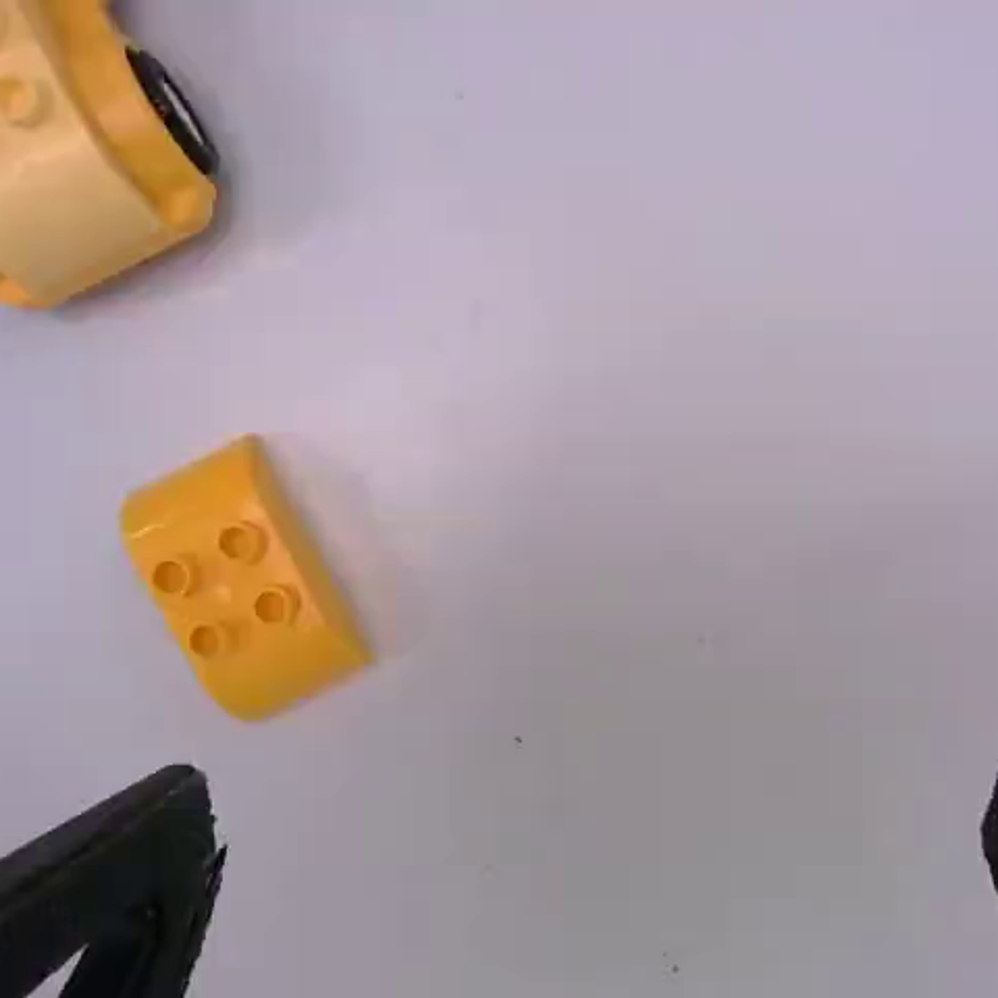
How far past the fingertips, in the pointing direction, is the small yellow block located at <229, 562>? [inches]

About 3.2 inches along the axis.

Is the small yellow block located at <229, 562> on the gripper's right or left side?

Left, no doubt.

